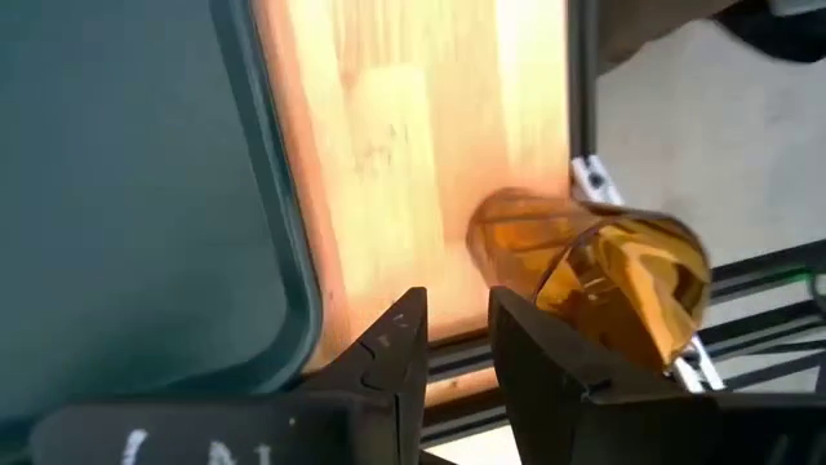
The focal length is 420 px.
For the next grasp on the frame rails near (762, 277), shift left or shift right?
Right
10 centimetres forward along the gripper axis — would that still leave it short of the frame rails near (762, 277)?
Yes
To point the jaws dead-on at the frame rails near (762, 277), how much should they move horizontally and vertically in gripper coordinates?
Right 28.5 centimetres, then down 9.8 centimetres
